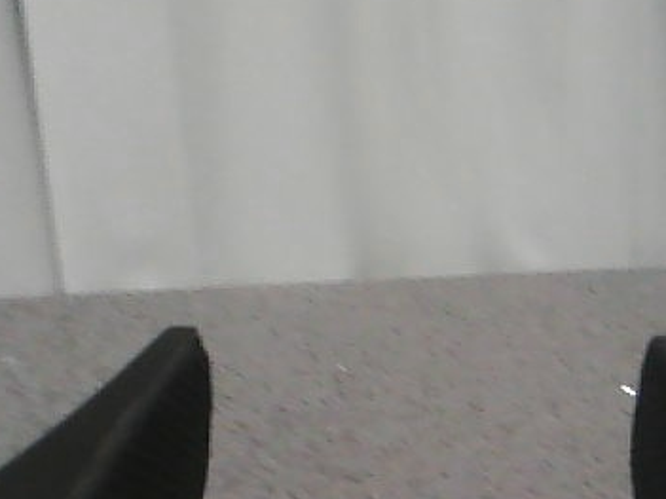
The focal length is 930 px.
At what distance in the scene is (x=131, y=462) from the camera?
0.09 metres

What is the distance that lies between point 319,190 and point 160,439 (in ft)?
1.60

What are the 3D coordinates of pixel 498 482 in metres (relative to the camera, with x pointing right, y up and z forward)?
(0.078, -0.109, 0.453)

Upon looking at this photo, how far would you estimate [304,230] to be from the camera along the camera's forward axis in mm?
594

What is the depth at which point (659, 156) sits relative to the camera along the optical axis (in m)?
0.57

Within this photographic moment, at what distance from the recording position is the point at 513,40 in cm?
53.1

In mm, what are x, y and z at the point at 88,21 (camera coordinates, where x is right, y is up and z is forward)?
(-134, 125, 521)

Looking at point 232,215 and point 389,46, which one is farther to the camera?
point 232,215

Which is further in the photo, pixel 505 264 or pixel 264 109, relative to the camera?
pixel 505 264

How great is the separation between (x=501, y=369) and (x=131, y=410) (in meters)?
0.45

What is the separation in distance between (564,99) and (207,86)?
0.21m

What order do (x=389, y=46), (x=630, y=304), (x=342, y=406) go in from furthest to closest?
(x=630, y=304), (x=389, y=46), (x=342, y=406)

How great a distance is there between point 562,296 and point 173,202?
247 mm

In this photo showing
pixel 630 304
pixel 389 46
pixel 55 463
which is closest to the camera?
pixel 55 463

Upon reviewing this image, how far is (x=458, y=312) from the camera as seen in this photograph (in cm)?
57.6

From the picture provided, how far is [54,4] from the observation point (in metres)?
0.52

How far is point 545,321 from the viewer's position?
564 millimetres

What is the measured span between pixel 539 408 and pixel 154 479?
42.4 cm

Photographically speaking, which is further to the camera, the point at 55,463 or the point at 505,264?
the point at 505,264

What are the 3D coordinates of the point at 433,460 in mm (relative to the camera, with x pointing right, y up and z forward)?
(49, -101, 468)

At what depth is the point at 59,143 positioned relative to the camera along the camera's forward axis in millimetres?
559

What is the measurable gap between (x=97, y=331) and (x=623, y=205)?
330mm

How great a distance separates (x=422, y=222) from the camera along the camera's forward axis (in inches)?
23.44
